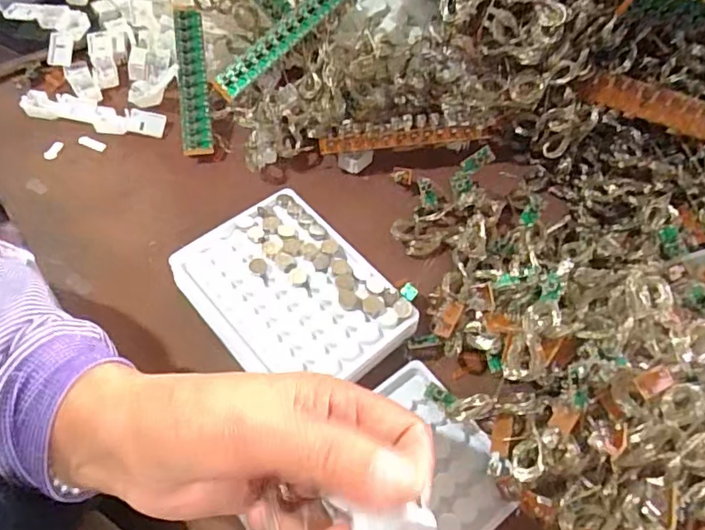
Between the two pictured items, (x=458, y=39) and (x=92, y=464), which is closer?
(x=92, y=464)

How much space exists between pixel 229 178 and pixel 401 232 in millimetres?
138

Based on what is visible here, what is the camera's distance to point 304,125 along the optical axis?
405 mm

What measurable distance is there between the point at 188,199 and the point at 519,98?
0.817 ft

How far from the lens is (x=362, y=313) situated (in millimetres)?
318

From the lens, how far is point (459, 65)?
0.402m

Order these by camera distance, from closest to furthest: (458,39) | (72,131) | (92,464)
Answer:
(92,464) → (458,39) → (72,131)

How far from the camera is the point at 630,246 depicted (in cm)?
34.1

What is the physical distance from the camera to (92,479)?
226mm

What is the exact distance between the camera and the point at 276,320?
1.038 feet

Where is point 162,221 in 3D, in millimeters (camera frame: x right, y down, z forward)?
(-136, -31, 381)

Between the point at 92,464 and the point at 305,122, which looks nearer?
the point at 92,464

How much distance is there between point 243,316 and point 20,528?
14.4cm

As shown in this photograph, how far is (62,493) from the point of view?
24.4 cm

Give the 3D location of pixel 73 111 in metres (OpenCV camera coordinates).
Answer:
(-0.229, -0.126, 0.435)

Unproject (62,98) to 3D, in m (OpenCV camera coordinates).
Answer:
(-0.238, -0.137, 0.436)

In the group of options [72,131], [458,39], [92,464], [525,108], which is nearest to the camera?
[92,464]

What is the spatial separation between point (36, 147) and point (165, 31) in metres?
0.144

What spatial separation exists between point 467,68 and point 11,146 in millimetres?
362

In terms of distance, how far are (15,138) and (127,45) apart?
12.5cm

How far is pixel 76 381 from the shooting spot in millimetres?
227

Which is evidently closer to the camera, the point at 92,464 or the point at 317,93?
the point at 92,464

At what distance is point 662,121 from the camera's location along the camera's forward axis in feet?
1.239
